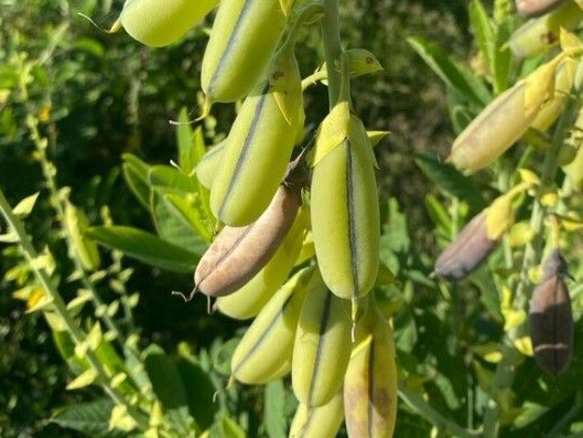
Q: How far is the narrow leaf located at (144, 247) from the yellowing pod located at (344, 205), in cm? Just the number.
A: 14.3
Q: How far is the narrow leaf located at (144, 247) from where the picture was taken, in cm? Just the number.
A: 35.4
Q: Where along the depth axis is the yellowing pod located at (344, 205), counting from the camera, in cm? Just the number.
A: 22.3
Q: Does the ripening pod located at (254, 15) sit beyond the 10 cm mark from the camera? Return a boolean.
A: true
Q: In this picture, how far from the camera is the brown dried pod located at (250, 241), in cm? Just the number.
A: 24.3
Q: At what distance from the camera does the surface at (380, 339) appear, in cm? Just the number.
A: 25.7
